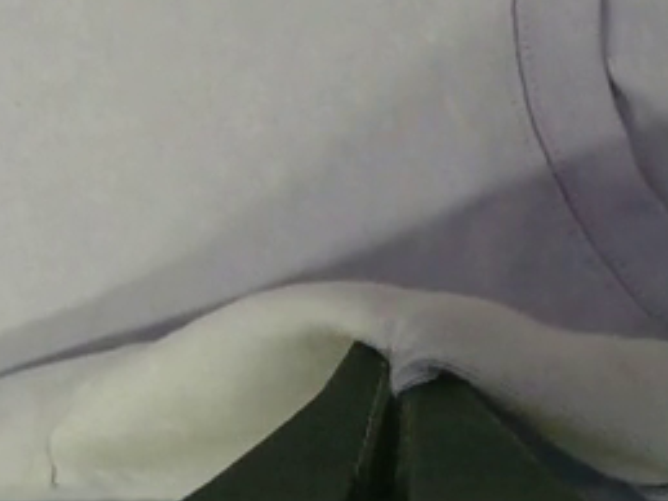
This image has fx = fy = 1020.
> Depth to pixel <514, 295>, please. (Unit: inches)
Somewhere near 10.1 inches.
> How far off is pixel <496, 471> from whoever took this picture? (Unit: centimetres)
Maybe 8.8 centimetres.
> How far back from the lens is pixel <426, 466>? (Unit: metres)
Estimated at 0.090 metres.
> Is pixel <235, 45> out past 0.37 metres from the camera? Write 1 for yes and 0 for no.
0
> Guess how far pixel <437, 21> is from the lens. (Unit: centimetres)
It's 24.6 centimetres away.
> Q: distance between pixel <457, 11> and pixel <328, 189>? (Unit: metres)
About 0.060 metres apart.
